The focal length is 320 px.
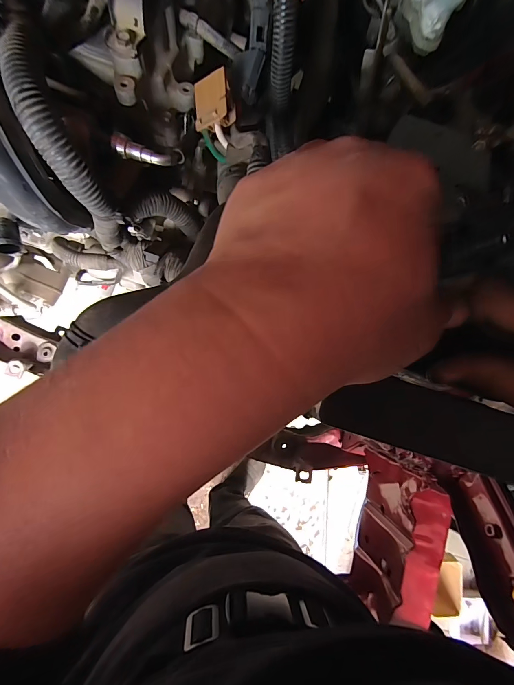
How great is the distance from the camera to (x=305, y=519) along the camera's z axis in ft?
4.336

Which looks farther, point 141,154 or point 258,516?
point 258,516

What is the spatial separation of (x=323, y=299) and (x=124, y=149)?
23.4 centimetres

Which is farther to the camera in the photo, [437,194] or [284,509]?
[284,509]

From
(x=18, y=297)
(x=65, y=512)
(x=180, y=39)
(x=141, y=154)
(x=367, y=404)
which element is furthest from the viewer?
(x=18, y=297)

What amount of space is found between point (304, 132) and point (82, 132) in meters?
0.236

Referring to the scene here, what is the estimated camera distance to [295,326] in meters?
0.099

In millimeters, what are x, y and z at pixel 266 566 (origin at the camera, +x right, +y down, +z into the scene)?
(10, 237, 337)

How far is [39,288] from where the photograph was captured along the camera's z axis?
598 mm

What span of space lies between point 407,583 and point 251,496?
95.1 centimetres

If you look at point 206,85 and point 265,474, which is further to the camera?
point 265,474

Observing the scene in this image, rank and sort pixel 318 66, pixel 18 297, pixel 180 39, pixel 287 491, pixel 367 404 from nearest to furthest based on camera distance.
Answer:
pixel 367 404 < pixel 180 39 < pixel 318 66 < pixel 18 297 < pixel 287 491

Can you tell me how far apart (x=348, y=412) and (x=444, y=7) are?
343mm

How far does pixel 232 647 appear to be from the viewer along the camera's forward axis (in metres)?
0.224

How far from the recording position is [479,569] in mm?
278

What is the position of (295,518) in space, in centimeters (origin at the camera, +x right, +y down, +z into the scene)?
(16.0, 72.4, 131.2)

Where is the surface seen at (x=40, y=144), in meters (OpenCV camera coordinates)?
(-0.141, -0.129, 0.207)

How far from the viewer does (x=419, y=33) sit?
291 mm

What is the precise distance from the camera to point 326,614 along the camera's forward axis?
28.1 centimetres

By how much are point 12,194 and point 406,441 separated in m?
0.320

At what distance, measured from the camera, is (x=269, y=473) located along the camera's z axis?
1.326 m

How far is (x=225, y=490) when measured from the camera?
1118mm

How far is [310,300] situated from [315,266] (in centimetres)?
1.3
